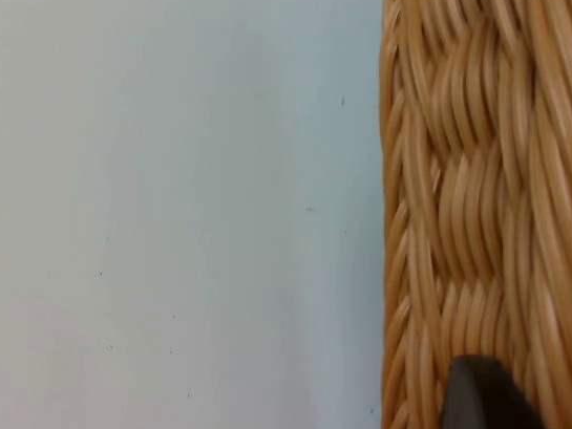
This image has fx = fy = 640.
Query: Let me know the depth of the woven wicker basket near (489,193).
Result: 120 mm.
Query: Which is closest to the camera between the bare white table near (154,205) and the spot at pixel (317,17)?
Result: The bare white table near (154,205).
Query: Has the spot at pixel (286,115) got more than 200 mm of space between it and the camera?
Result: Yes.
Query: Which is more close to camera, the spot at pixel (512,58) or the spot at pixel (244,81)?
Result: The spot at pixel (512,58).
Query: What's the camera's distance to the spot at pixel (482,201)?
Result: 123 mm.
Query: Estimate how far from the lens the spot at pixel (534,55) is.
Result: 109 mm.
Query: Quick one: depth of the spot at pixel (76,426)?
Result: 258 mm.
